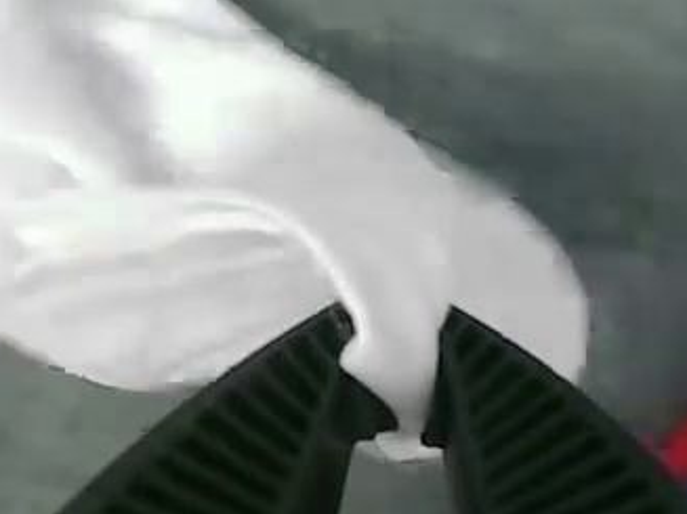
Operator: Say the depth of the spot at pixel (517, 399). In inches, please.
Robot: I'd say 4.4 in.
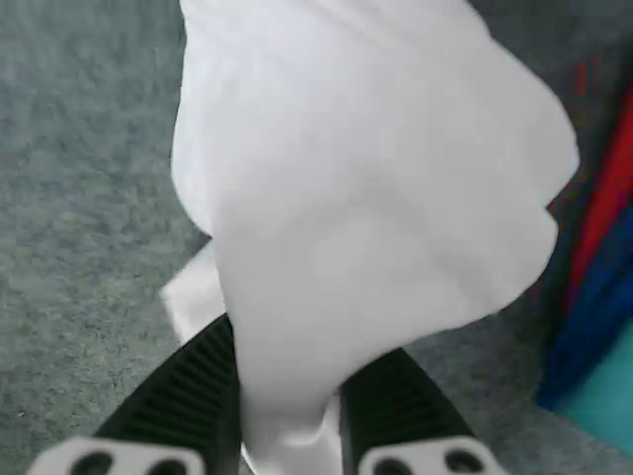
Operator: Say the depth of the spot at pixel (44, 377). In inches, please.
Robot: I'd say 10.0 in.
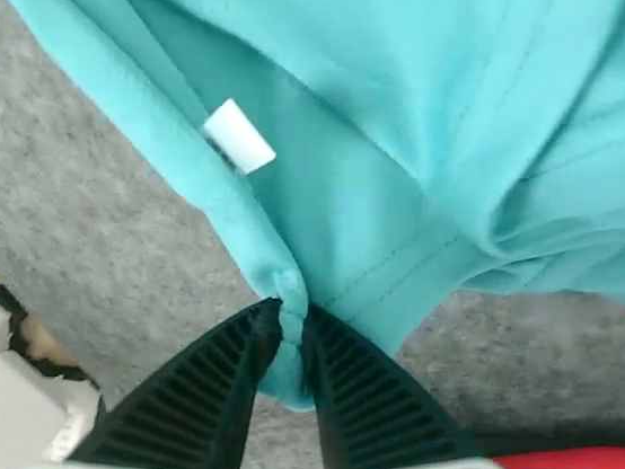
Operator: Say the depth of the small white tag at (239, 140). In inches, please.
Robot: I'd say 5.4 in.
